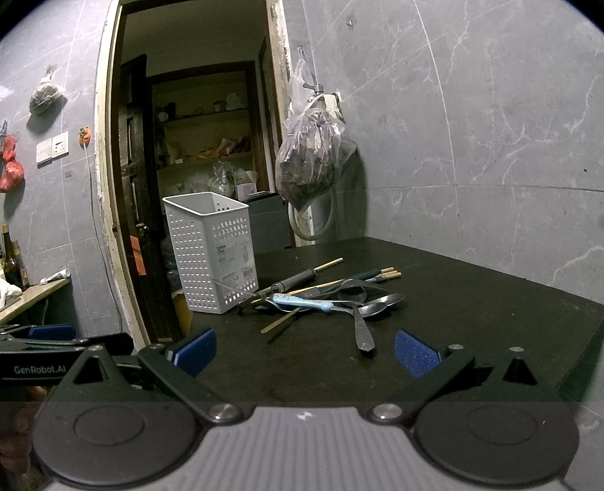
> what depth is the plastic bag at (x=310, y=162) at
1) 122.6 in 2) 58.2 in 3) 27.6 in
3) 27.6 in
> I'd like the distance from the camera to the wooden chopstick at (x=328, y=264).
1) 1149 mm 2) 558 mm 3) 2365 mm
2) 558 mm
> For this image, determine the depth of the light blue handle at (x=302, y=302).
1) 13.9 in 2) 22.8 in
1) 13.9 in
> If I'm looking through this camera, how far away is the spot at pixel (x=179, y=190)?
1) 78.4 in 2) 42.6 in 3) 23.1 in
1) 78.4 in
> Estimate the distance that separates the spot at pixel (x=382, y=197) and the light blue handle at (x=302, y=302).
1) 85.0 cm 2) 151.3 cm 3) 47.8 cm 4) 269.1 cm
3) 47.8 cm
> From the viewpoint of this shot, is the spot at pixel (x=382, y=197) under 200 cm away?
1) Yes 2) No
1) Yes
